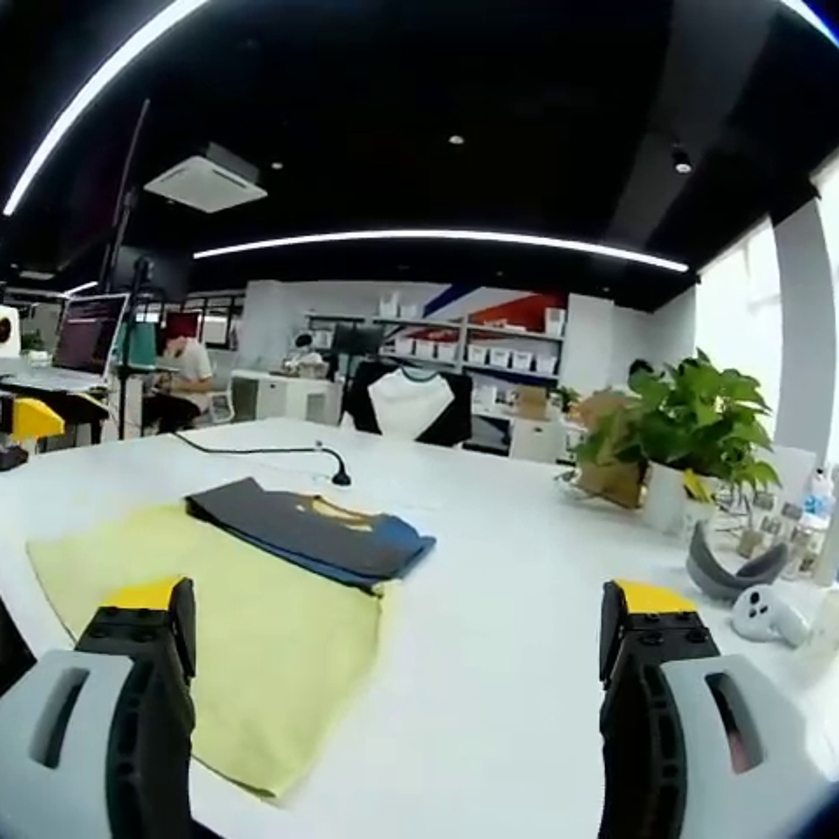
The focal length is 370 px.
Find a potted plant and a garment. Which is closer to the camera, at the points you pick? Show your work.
Potted plant: pixel (691, 415), depth ≈ 50.2 cm
Garment: pixel (450, 427), depth ≈ 127.5 cm
Depths: 50.2 < 127.5
Closer: potted plant
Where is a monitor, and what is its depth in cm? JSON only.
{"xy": [93, 318], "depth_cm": 75.0}
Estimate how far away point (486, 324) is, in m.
5.166
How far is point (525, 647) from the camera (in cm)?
27.2
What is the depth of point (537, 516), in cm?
63.0
